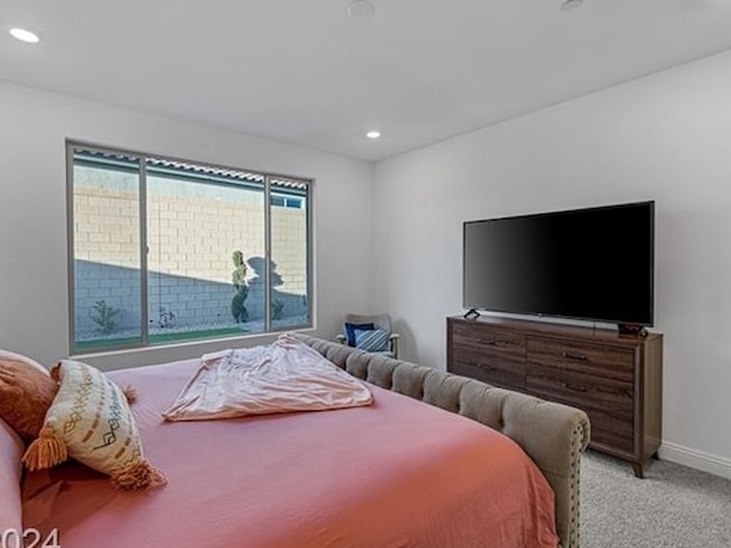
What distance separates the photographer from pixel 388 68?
104 inches

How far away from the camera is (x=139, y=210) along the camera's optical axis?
3351mm

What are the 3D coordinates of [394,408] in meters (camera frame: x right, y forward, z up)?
(0.12, 1.73, -0.59)

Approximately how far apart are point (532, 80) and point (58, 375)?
3.36m

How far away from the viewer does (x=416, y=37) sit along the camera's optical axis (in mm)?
2295

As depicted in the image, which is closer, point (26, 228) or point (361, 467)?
point (361, 467)

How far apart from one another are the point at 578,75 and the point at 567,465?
8.61 feet

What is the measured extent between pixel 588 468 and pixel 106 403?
9.40 ft

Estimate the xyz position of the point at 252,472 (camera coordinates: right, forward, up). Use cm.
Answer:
(-36, 120, -63)

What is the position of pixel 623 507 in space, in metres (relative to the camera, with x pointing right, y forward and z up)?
(1.42, 2.25, -1.29)

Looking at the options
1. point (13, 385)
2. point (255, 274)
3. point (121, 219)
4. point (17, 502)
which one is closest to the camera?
point (17, 502)

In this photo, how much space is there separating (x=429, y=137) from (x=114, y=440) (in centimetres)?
380

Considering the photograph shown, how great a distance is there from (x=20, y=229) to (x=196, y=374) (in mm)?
1862

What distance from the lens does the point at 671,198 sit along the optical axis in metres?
2.79

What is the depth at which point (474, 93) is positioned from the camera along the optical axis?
3069 mm

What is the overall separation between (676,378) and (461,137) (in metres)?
2.71

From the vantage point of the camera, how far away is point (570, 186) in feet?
10.7

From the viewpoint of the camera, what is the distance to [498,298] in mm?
3478

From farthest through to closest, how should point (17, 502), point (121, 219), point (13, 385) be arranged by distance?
point (121, 219) → point (13, 385) → point (17, 502)

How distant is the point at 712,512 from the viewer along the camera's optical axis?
223 cm

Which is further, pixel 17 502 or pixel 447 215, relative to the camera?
pixel 447 215

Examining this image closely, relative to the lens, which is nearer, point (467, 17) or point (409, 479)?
point (409, 479)

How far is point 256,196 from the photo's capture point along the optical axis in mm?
4148
